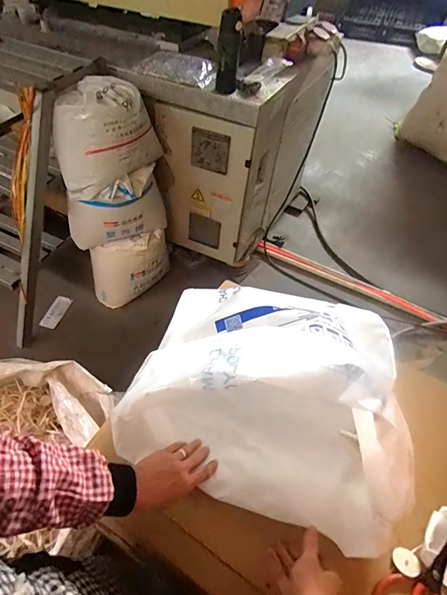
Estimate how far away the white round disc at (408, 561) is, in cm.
56.8
